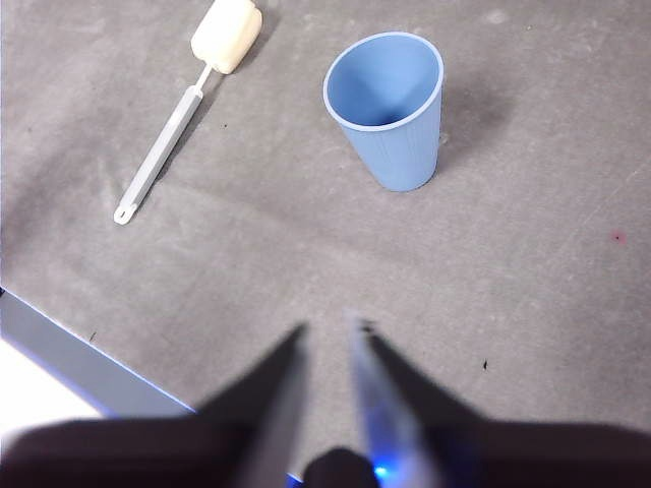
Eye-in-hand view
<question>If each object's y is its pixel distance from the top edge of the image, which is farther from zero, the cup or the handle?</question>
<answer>The handle.</answer>
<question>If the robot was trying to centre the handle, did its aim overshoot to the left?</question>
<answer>No.</answer>
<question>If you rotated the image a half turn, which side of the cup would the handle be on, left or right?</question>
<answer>Right.</answer>
